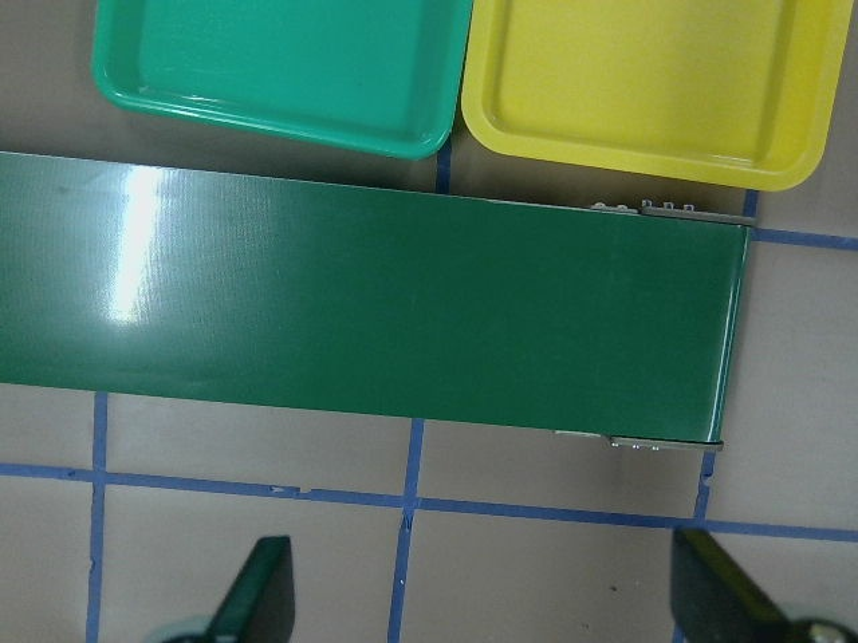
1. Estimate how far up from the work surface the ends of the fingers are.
0.329 meters
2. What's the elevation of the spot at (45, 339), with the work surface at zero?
0.068 meters
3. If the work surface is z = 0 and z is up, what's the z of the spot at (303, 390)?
0.069 meters
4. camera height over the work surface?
0.479 meters
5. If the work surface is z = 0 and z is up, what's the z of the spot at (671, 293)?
0.069 meters
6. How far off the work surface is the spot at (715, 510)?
0.000 meters
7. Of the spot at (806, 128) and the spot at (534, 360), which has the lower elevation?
The spot at (806, 128)
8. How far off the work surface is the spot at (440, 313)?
0.069 meters
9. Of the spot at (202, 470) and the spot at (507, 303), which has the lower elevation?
The spot at (202, 470)
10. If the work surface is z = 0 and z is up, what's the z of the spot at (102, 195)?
0.066 meters
